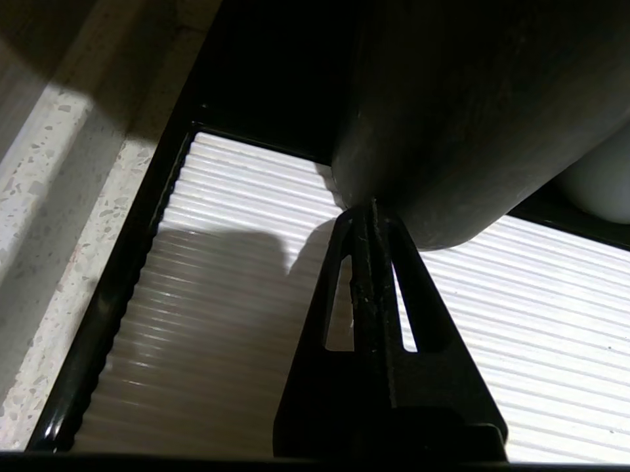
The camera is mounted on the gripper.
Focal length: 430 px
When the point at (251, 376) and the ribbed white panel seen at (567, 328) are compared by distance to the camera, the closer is the point at (251, 376).
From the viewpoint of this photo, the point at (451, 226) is 5.1 inches away.
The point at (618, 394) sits 5.6 inches from the camera.
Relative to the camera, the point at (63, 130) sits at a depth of 6.2 inches.
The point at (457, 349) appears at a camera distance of 3.2 inches.
